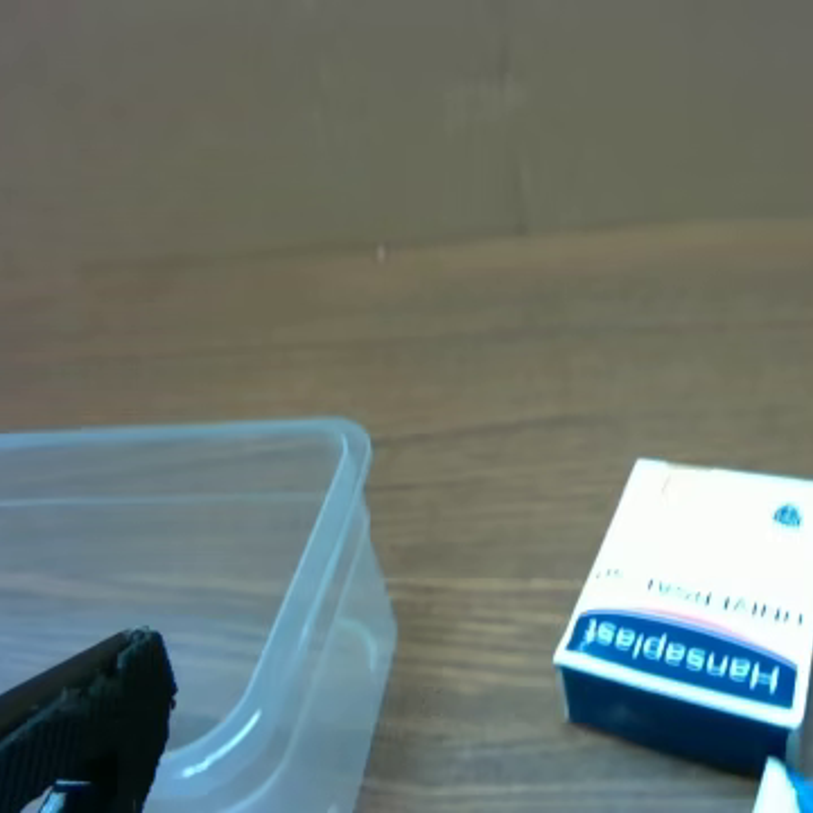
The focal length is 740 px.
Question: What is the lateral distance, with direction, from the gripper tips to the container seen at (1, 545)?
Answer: Left 0.233 meters

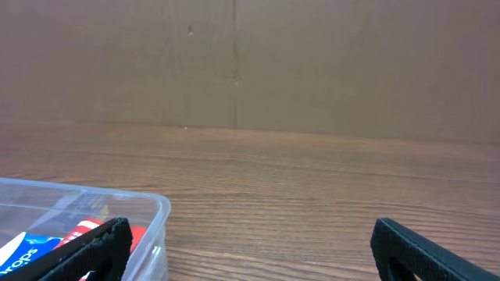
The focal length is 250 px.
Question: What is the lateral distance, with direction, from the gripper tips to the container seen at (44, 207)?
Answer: Left 0.229 meters

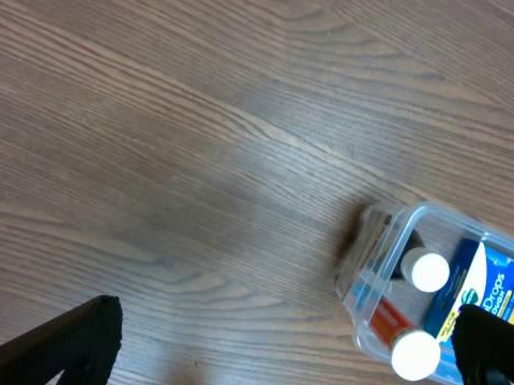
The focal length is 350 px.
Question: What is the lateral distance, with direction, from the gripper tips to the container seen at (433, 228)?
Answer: Right 0.159 meters

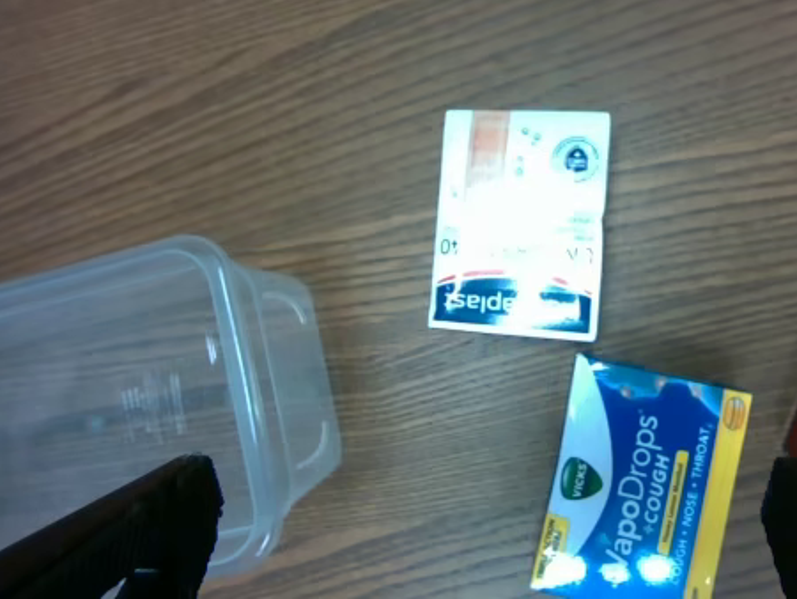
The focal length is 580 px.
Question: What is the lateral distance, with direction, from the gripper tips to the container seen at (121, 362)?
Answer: Left 0.218 meters

